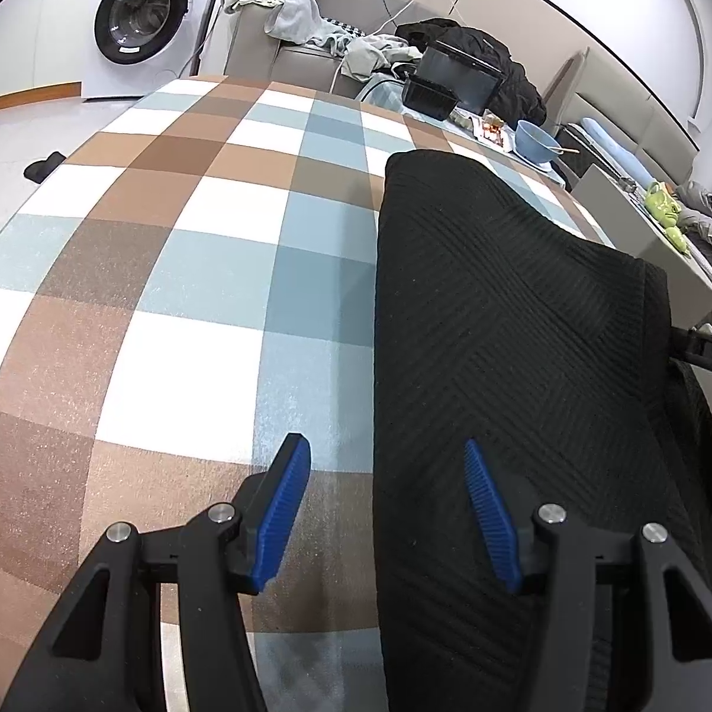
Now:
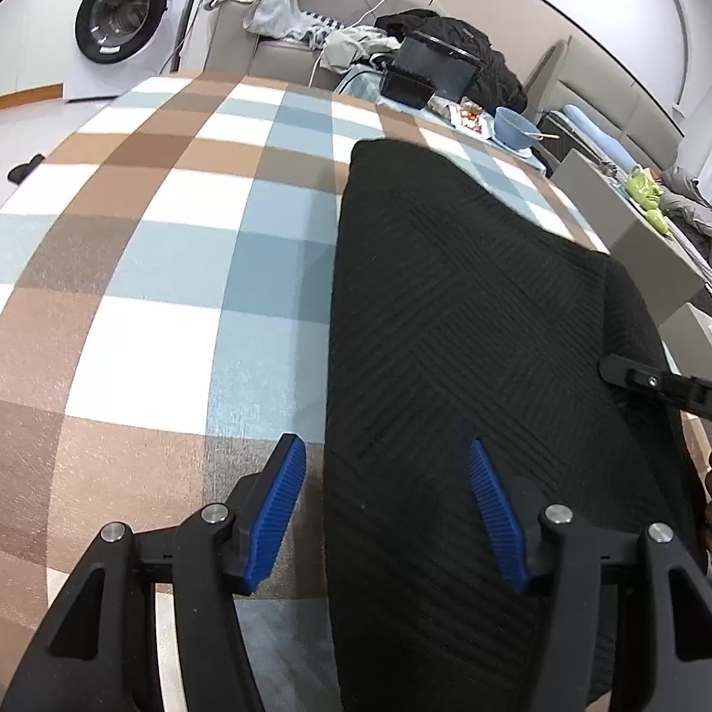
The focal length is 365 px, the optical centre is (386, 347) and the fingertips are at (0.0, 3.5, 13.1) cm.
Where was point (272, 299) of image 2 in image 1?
[313, 320]
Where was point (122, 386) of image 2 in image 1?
[159, 412]
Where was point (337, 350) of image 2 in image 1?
[380, 381]
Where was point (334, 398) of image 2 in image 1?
[380, 430]
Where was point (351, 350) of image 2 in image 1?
[394, 381]
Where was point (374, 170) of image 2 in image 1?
[411, 184]
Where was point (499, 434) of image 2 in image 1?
[537, 460]
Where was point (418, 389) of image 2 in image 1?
[461, 420]
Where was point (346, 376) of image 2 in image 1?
[390, 410]
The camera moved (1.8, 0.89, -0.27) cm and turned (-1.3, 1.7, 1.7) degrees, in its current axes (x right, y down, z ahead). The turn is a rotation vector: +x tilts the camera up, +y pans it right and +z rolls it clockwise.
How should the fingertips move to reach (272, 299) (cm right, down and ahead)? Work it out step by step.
Same point in image 1: (313, 320)
Lens distortion: too large to triangulate
Depth by eye ≈ 18.3 cm
Right of the camera ≈ -6.0 cm
Down from the camera ≈ -2.5 cm
Offset = (right, down, depth) − fingertips = (-6.0, -2.5, 18.3) − (0.0, 3.5, 13.1) = (-6.0, -6.0, 5.2) cm
Between the fingers? no
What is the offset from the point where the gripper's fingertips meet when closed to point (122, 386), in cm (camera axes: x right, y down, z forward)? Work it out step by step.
Same point in image 1: (159, 412)
Lens distortion: too large to triangulate
Depth by eye ≈ 12.5 cm
Right of the camera ≈ -11.3 cm
Down from the camera ≈ 1.7 cm
Offset = (right, down, depth) − fingertips = (-11.3, 1.7, 12.5) − (0.0, 3.5, 13.1) = (-11.3, -1.8, -0.6) cm
Between the fingers? no
